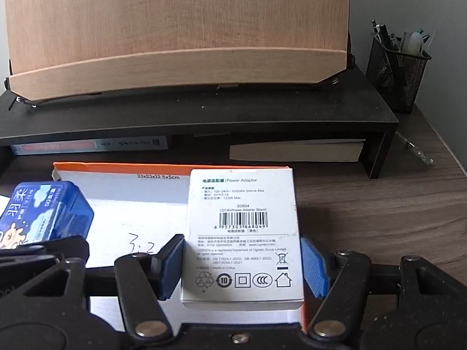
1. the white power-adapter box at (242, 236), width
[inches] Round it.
around 2 in
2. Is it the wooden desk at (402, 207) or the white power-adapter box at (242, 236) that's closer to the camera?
the white power-adapter box
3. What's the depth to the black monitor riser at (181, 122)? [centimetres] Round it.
around 26 cm
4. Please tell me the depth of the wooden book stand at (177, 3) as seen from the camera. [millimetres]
around 262 mm
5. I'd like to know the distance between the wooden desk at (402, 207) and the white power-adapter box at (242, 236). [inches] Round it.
around 9 in
